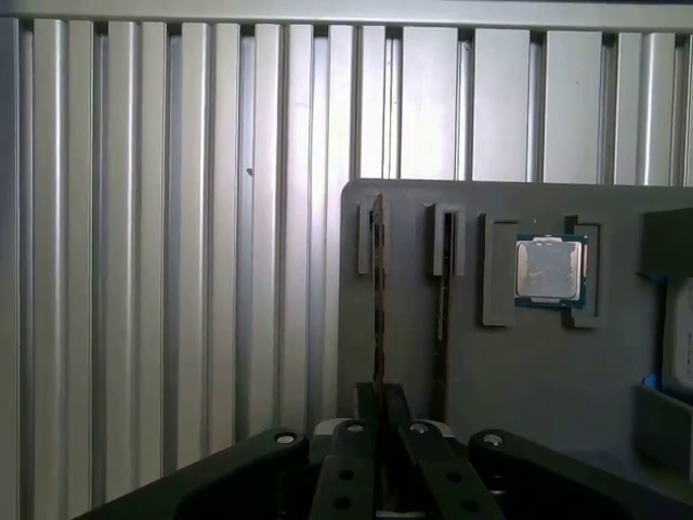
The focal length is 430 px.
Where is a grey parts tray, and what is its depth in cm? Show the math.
Location: (549, 376)
Edge pixels: (340, 317), (660, 330)
Size in the image = √((660 − 340)² + (330 − 317)²) = 320 px
Physical size ≈ 17.2 cm
Distance from the camera = focal length × physical size ÷ size in the image = 430 × 17.2 ÷ 320 = 23.1 cm
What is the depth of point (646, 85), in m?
0.230
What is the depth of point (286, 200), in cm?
23.1
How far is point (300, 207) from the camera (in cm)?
23.1
